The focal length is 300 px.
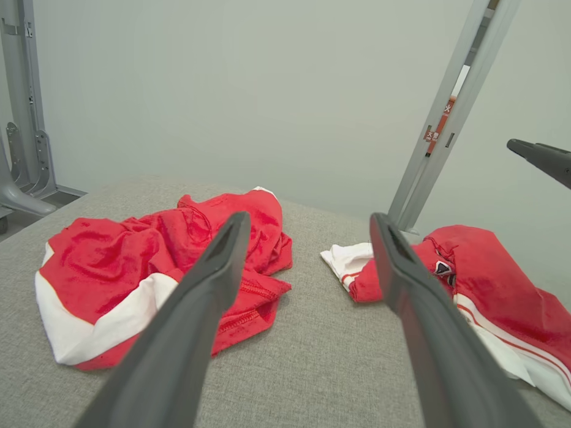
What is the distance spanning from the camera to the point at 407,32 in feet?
1.948

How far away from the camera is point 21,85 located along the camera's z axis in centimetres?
74.4

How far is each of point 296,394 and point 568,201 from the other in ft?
2.779

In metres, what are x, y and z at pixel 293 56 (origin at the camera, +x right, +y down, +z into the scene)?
(0.018, -0.352, 0.651)

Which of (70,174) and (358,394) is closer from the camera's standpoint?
(358,394)

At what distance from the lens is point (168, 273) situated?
24.2 centimetres

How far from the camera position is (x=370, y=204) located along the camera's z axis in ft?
2.566

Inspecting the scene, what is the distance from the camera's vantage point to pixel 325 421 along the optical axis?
0.690 ft

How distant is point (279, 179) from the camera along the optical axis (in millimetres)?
794

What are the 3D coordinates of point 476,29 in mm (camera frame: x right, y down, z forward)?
(391, -380, 571)

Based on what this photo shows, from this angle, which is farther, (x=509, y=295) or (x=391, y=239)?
(x=509, y=295)

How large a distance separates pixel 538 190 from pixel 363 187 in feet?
1.387

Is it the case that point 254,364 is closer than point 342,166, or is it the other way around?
point 254,364

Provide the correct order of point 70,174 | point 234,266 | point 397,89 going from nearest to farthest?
point 234,266 → point 397,89 → point 70,174

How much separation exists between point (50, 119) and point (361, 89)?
0.831 metres

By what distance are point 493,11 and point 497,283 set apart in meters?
0.586

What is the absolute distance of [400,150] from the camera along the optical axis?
2.320ft

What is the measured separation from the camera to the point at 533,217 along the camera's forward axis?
718 mm

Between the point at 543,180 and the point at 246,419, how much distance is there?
82.7cm

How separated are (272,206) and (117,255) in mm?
190

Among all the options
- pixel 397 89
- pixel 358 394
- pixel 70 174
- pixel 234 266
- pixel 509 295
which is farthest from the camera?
pixel 70 174

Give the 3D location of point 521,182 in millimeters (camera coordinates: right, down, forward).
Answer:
(572, -77, 685)

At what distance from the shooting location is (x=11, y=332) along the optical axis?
0.746 feet
